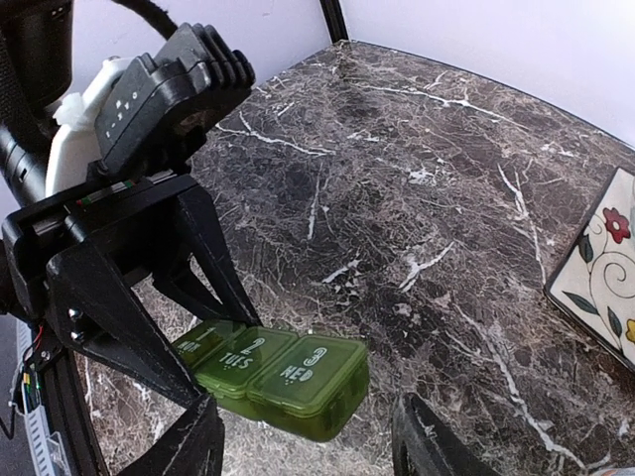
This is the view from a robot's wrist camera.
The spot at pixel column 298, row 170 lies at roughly 16.6 inches from the camera.
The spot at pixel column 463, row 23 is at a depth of 16.9 inches.
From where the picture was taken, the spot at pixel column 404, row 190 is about 14.0 inches away.
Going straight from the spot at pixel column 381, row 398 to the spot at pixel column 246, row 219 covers 9.8 inches.
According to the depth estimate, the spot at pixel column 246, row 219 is 15.5 inches from the camera.
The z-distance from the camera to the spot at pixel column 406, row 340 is 10.3 inches.
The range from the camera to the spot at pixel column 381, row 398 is 9.5 inches.
